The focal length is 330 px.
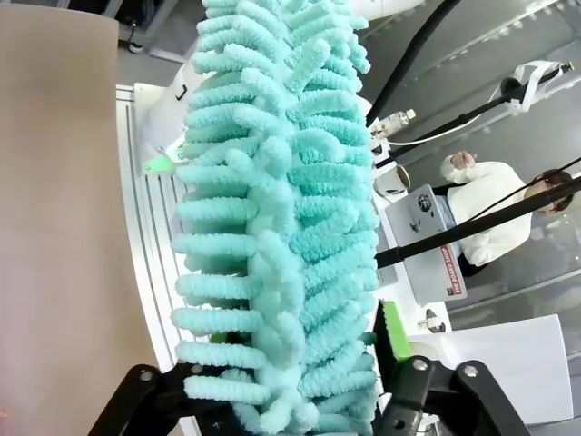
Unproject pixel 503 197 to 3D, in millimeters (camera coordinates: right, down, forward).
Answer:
(1030, -122, 1360)

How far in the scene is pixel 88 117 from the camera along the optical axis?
0.435 metres

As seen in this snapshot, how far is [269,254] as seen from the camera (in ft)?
0.302

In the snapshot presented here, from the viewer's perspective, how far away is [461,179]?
153.7 cm

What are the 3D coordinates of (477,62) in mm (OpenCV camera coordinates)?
(1255, -1075, 1768)

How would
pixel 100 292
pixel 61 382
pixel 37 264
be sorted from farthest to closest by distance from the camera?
pixel 100 292
pixel 37 264
pixel 61 382

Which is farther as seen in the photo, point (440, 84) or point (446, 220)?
point (440, 84)

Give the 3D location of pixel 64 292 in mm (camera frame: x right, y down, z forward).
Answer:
(-283, 87, 339)

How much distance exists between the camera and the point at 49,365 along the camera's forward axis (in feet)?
0.955

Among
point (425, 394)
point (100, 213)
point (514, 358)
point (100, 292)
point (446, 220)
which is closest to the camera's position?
point (425, 394)

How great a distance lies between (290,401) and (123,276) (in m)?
0.392

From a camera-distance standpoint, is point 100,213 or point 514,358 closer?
point 100,213

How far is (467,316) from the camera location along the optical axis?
2.228 m

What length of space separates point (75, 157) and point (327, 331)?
0.465 meters

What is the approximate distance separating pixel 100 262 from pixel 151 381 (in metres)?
0.366

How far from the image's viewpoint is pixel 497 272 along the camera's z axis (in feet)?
6.686

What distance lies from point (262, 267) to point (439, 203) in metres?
1.560

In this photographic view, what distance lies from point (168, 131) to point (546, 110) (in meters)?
2.258

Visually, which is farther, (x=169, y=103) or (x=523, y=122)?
(x=523, y=122)

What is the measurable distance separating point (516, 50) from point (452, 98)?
59.7cm

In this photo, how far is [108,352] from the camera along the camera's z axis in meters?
0.352

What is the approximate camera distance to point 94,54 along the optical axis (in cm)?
47.0

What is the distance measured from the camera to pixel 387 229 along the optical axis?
100.7 centimetres
